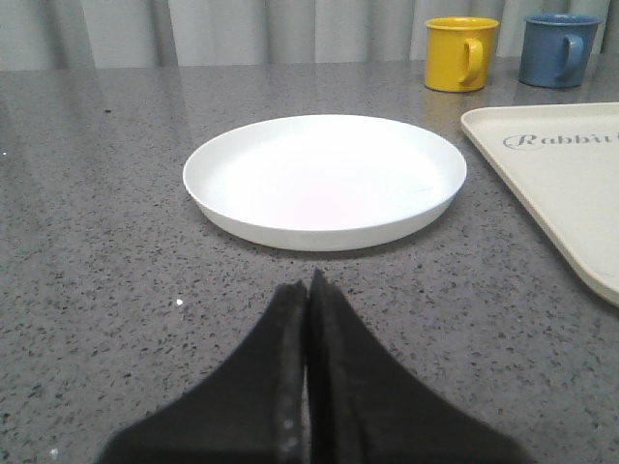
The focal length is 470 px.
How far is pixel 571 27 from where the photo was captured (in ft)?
1.627

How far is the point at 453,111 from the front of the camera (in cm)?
47.3

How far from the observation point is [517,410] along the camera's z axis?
0.167 metres

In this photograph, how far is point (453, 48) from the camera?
1.672ft

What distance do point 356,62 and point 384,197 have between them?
439mm

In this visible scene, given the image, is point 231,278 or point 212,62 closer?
point 231,278

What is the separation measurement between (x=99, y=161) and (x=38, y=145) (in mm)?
80

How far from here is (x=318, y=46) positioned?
27.17 inches

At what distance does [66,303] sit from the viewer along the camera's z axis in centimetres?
22.8

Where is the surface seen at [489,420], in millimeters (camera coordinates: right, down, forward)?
(61, 72, 164)

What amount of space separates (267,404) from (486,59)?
0.529m

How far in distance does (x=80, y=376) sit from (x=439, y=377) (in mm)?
139

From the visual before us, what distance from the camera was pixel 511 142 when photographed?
1.267ft

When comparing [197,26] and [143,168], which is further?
[197,26]

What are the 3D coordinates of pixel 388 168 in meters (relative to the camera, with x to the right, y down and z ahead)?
(0.058, -0.031, 0.352)

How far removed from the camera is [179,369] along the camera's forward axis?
189 mm

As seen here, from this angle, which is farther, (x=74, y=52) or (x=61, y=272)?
(x=74, y=52)

